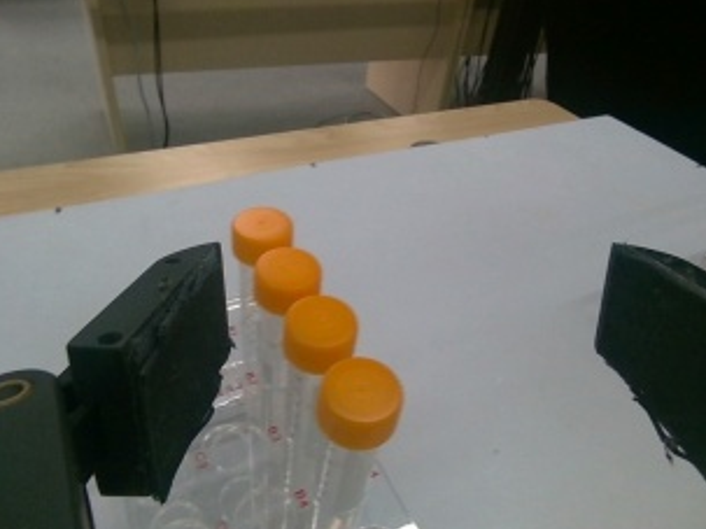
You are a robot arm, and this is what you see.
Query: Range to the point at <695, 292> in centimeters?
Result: The camera is separated from the point at <695, 292> by 7.5 centimetres.
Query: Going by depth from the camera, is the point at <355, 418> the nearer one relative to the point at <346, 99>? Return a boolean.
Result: True
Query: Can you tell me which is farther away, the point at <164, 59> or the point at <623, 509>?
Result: For the point at <164, 59> versus the point at <623, 509>, the deeper object is the point at <164, 59>.
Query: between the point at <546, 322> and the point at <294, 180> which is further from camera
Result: Of the pair the point at <546, 322> and the point at <294, 180>, the one farther out is the point at <294, 180>.
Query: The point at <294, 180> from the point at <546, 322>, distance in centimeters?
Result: A string stretched from the point at <294, 180> to the point at <546, 322> would measure 22.6 centimetres.
